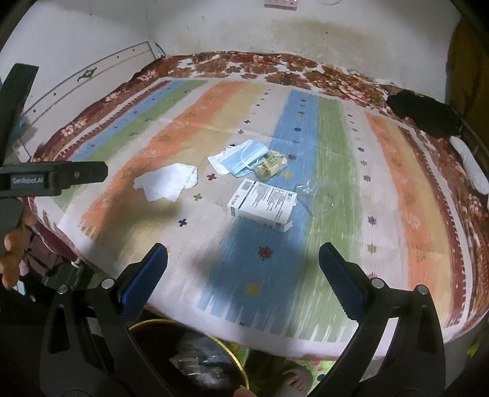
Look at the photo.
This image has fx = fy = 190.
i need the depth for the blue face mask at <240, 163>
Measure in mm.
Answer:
Looks like 368 mm.
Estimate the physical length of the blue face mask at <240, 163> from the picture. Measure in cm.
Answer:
Around 9.0 cm long.
